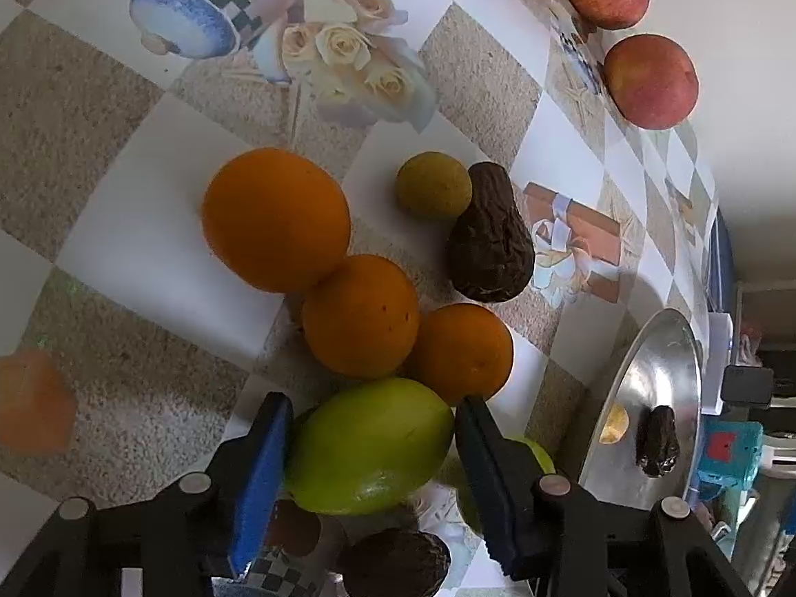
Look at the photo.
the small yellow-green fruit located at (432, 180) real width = 0.03 m
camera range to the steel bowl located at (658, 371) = 0.26 m
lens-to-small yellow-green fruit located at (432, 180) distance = 0.13 m
